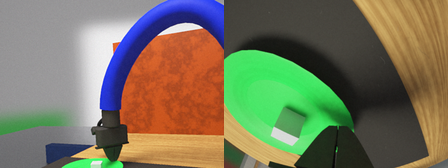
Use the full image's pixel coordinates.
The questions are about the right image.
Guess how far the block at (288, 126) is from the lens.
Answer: 12.1 centimeters.
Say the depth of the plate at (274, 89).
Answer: 12.0 centimeters.
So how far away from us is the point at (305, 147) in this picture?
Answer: 17.5 centimeters.
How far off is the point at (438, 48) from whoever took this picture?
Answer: 8.0 centimeters.
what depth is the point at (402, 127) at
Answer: 14.6 centimeters.
